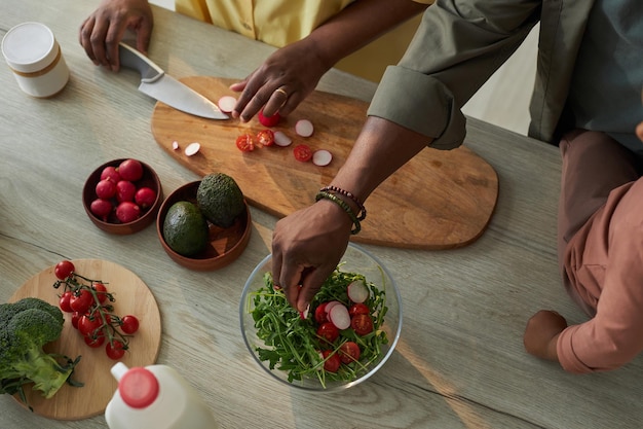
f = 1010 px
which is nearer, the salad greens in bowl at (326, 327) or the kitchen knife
The salad greens in bowl.
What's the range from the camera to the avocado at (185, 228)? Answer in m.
1.52 metres.
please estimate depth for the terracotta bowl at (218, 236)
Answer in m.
1.59 metres.
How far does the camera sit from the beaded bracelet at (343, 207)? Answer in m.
1.45 metres.
